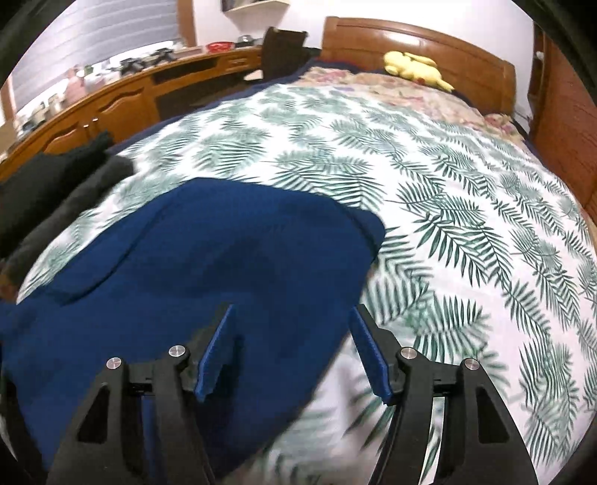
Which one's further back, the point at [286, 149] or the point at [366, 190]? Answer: The point at [286, 149]
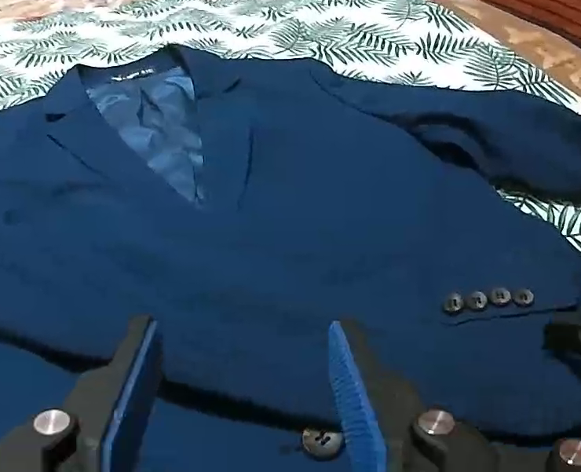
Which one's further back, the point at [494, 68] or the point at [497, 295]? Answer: The point at [494, 68]
